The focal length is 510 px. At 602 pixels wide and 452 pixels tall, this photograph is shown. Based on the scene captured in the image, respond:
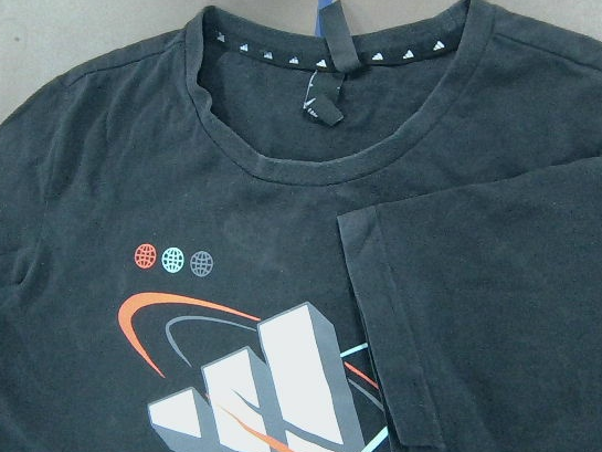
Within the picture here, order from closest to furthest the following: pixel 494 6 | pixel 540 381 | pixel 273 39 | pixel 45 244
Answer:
pixel 540 381 < pixel 494 6 < pixel 273 39 < pixel 45 244

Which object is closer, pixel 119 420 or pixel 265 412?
pixel 265 412

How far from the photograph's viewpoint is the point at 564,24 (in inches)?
11.76

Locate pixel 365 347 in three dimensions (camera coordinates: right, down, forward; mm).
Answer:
(39, 74, 312)

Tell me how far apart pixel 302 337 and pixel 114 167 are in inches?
7.59

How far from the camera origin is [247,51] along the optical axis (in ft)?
1.18

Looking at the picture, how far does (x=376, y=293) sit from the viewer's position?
1.002ft

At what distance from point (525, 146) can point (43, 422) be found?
38.4cm

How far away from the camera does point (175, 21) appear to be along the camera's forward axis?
0.39m

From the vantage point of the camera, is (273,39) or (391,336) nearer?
(391,336)

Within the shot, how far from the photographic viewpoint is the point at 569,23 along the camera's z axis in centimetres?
29.8

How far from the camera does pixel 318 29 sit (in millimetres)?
349

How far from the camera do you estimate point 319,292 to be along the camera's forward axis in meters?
0.32

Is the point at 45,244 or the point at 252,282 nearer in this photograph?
the point at 252,282

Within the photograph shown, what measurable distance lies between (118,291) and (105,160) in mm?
100

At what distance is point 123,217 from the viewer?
1.241 ft

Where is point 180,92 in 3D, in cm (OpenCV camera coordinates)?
(-8.8, -9.8, 37.3)

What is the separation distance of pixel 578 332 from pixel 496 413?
2.43 inches

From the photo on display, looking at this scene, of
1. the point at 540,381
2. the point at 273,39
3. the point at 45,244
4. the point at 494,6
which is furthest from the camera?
the point at 45,244

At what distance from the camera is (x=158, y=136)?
377 millimetres

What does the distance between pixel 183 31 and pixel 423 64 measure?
175mm

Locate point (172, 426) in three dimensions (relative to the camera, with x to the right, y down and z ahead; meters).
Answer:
(-0.087, 0.136, 0.347)
